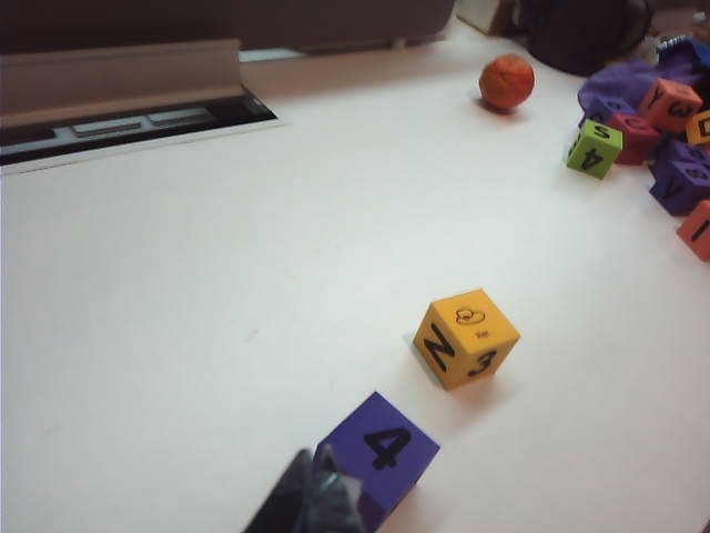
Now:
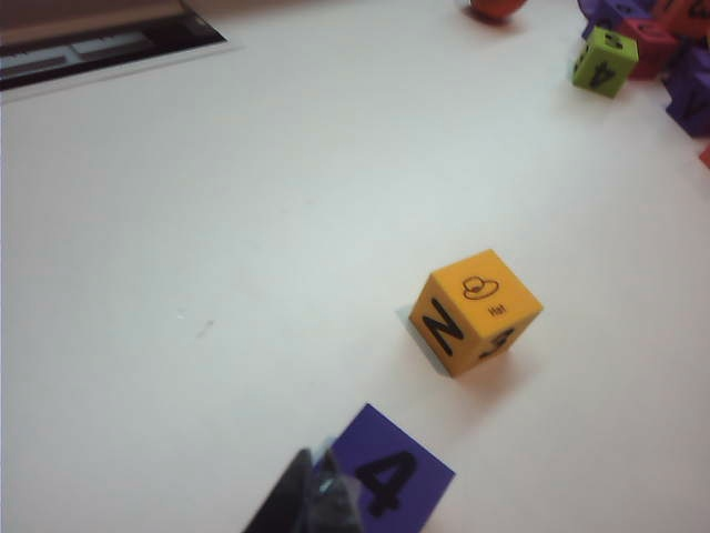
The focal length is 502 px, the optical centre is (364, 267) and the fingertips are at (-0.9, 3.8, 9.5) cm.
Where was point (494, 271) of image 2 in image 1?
[482, 305]
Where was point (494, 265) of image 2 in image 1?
[482, 301]
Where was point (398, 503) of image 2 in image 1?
[395, 463]
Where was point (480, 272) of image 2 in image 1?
[471, 305]
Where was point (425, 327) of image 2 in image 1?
[425, 348]
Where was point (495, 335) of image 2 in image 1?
[480, 354]
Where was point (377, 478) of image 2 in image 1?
[380, 443]
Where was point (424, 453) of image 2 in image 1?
[417, 430]
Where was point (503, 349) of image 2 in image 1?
[489, 370]
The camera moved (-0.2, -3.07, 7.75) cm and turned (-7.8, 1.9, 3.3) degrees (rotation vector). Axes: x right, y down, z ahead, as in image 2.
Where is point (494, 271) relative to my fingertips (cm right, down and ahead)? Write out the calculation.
In image 1: (482, 305)
Lens distortion: small
Corrected for the turn = (482, 305) rotated by (7.8, -1.9, -3.3) degrees = (465, 230)
Parallax in y = 230 - 271 = -41 px
Pixels from centre = 230 - 267 = -37 px
Depth = (focal length × move down - pixels from centre × move ahead) / parallax = (502 × (-3.07) - (-37) × 7.75) / (-41) = (-1541.14 - (-286.75)) / (-41) = -1254.39 / (-41) = 30.6 cm
Right of the camera = (x - centre x) × depth / focal length = (494 - 364) × 30.6 / 502 = 7.9 cm
Down from the camera = (y - centre y) × depth / focal length = (271 - 267) × 30.6 / 502 = 0.2 cm
From the fingertips = (right, down, depth) - fingertips = (7.9, 0.2, 30.6) - (-0.9, 3.8, 9.5) = (8.8, -3.6, 21.1) cm
Between the fingers? no
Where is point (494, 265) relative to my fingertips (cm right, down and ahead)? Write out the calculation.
In image 1: (482, 301)
Lens distortion: small
Corrected for the turn = (482, 301) rotated by (7.8, -1.9, -3.3) degrees = (464, 226)
Parallax in y = 226 - 265 = -39 px
Pixels from centre = 226 - 267 = -41 px
Depth = (focal length × move down - pixels from centre × move ahead) / parallax = (502 × (-3.07) - (-41) × 7.75) / (-39) = (-1541.14 - (-317.75)) / (-39) = -1223.39 / (-39) = 31.4 cm
Right of the camera = (x - centre x) × depth / focal length = (494 - 364) × 31.4 / 502 = 8.1 cm
Down from the camera = (y - centre y) × depth / focal length = (265 - 267) × 31.4 / 502 = -0.1 cm
From the fingertips = (right, down, depth) - fingertips = (8.1, -0.1, 31.4) - (-0.9, 3.8, 9.5) = (9.0, -3.9, 21.9) cm
Between the fingers? no
